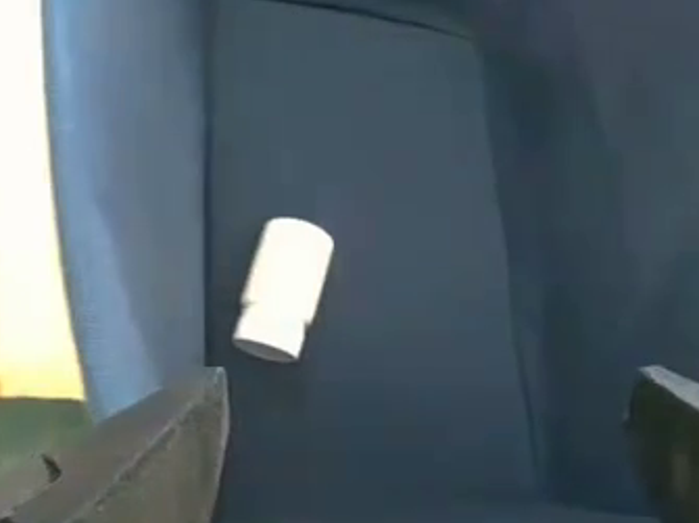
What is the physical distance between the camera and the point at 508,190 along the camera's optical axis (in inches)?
18.08

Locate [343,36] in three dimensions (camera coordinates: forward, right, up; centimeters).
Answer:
(46.2, -0.4, 15.0)

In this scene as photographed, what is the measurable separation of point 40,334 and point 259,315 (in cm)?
11.1

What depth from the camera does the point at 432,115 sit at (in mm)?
465

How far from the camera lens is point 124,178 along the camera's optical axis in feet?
0.54

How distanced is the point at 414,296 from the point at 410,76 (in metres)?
0.16

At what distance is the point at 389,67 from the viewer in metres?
0.47

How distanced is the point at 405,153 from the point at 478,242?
0.249 ft

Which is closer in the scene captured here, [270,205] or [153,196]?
[153,196]

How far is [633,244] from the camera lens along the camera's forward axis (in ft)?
1.20

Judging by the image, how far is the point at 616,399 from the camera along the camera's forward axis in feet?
1.21

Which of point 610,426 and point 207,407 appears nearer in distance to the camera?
point 207,407

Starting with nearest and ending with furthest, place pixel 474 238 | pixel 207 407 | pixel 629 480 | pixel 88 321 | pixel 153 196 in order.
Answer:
pixel 207 407 → pixel 88 321 → pixel 153 196 → pixel 629 480 → pixel 474 238

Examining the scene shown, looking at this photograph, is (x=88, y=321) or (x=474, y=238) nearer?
(x=88, y=321)

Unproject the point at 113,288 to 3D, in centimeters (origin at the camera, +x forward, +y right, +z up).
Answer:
(14.1, -4.8, -0.6)

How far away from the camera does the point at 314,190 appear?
1.373 feet

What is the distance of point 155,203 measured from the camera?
7.84 inches

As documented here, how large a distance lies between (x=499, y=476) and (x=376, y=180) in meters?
0.20

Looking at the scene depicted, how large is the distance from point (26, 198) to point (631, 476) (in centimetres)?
35.8

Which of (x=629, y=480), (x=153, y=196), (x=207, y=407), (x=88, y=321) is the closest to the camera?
(x=207, y=407)

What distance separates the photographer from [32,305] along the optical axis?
1.171 ft

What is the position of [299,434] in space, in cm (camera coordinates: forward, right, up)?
(36.9, -2.7, -9.5)
